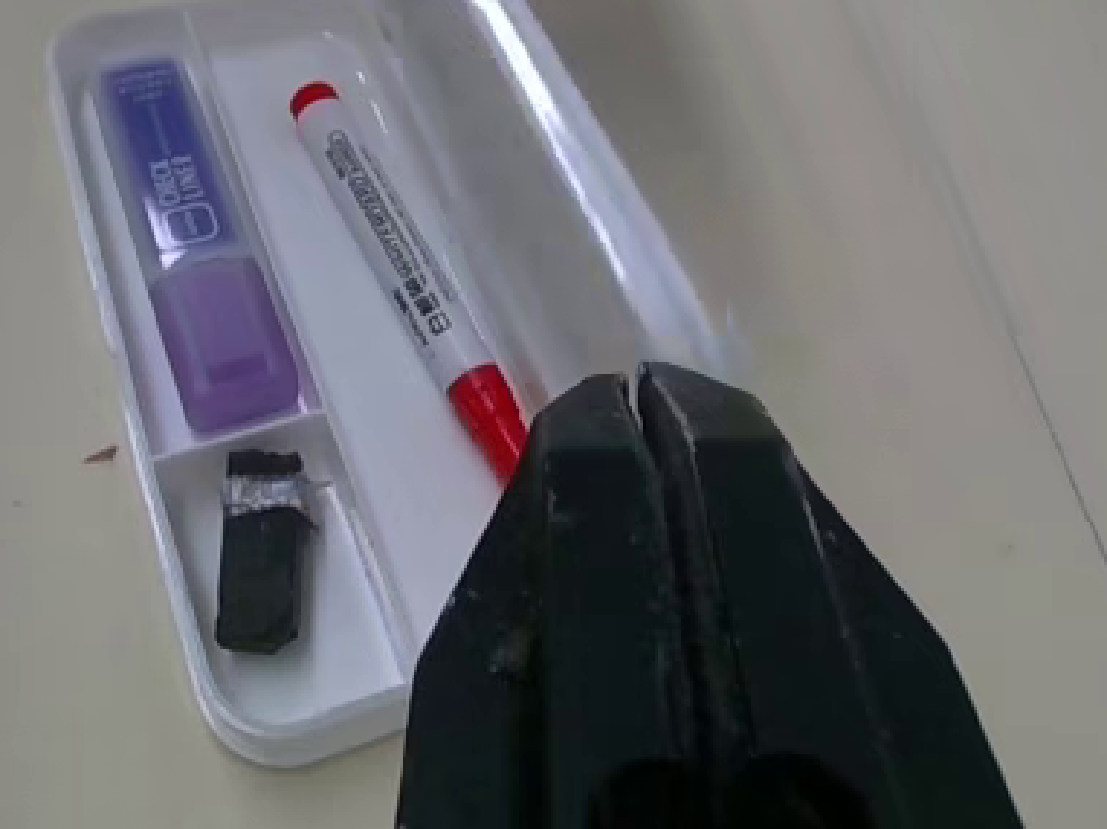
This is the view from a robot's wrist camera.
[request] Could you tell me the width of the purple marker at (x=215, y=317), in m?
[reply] 0.024 m
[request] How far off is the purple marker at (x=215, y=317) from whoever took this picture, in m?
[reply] 0.263 m
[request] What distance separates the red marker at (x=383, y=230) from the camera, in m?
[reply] 0.291 m
